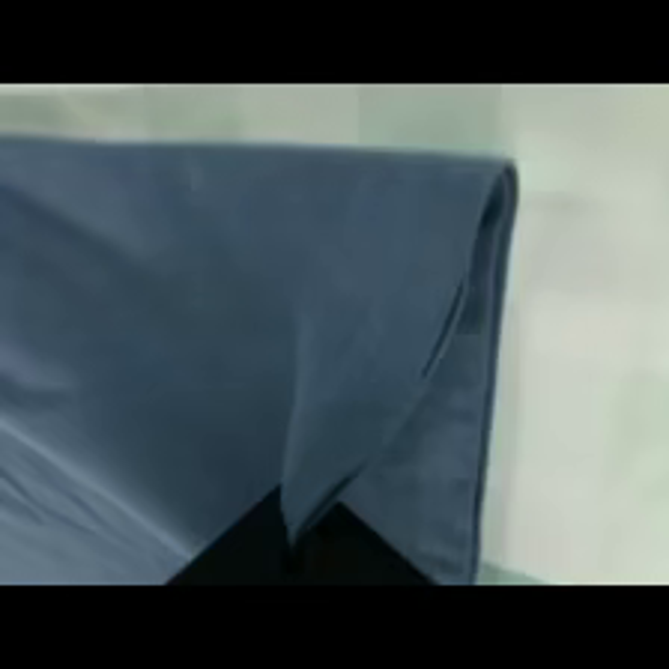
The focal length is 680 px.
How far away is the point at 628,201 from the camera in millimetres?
170

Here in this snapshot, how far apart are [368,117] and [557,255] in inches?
2.57

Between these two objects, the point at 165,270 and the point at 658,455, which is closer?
the point at 658,455

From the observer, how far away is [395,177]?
202 millimetres

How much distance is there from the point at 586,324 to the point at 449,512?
0.084 metres

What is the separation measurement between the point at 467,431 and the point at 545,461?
2.6cm

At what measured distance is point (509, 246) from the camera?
19.2cm

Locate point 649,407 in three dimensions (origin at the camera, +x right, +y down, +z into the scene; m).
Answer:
(0.098, 0.010, 0.187)

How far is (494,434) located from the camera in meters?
0.219

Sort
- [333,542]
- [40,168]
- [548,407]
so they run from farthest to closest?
[40,168]
[548,407]
[333,542]

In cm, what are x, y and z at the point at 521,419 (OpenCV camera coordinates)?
(7.1, 1.5, 21.1)

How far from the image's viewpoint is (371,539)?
154 mm

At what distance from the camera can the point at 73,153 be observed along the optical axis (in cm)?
25.7

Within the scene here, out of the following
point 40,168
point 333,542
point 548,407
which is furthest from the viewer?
point 40,168

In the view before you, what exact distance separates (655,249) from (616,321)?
2.1cm

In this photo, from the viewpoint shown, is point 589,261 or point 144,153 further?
point 144,153

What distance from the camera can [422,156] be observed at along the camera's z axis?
19.3 cm

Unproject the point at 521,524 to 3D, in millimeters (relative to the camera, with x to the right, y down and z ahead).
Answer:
(76, 50, 226)

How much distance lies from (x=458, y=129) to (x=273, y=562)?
122mm

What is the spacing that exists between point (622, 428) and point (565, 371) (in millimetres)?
22

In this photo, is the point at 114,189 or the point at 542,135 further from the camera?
the point at 114,189

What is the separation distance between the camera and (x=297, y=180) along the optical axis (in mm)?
218

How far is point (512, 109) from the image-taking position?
17.5cm
